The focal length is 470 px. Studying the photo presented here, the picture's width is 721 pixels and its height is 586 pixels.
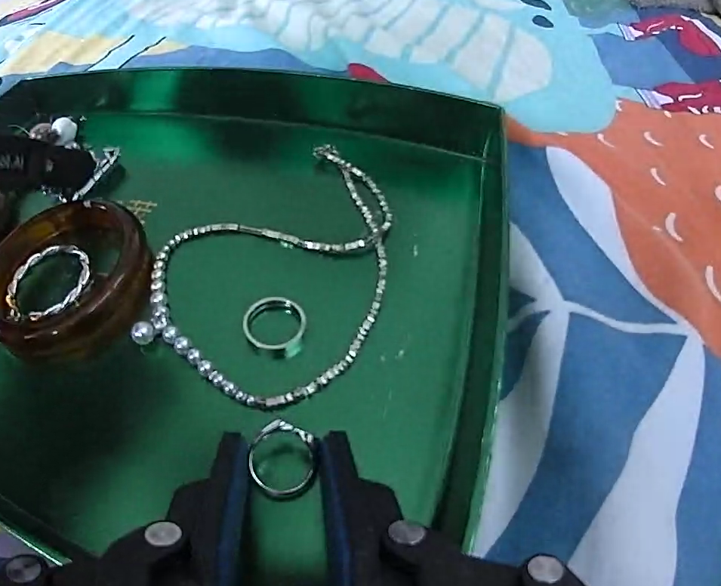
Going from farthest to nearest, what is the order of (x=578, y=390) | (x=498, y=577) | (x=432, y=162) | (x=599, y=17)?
(x=599, y=17) → (x=432, y=162) → (x=578, y=390) → (x=498, y=577)

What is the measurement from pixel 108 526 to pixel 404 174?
182mm

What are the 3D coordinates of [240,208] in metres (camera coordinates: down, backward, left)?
(-0.036, -0.188, 0.050)

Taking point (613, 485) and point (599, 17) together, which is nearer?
point (613, 485)

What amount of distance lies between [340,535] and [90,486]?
0.274ft

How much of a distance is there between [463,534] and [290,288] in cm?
10.3

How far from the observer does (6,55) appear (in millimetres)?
359

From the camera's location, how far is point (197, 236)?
0.177 meters

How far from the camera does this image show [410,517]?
0.116m

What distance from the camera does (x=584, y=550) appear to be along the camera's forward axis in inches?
3.83

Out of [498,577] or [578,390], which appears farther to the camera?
[578,390]

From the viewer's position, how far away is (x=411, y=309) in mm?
160

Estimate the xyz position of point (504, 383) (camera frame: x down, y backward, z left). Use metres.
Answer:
(0.028, -0.140, -0.046)

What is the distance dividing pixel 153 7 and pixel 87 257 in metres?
0.394

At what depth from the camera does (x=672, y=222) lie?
181 mm

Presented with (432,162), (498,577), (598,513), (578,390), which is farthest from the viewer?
(432,162)

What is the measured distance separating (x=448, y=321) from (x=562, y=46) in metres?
0.335

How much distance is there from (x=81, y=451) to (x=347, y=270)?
0.364 ft

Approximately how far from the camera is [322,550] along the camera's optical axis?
0.109 m

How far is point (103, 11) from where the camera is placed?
1.366 feet

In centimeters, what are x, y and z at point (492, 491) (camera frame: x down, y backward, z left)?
(5.5, -11.8, -3.9)

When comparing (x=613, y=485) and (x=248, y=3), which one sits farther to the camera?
(x=248, y=3)

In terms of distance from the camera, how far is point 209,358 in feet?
0.468
